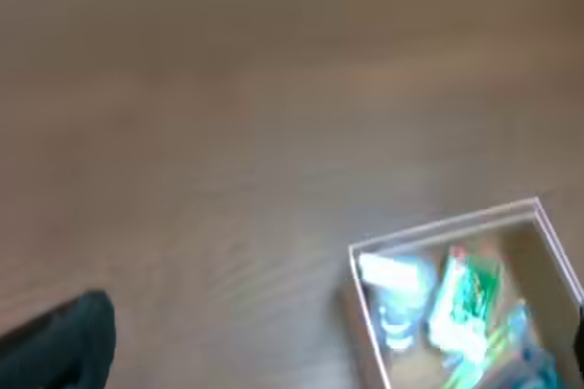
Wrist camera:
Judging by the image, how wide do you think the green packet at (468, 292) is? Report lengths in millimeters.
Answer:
55
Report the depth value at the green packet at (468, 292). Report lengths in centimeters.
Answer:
46.5
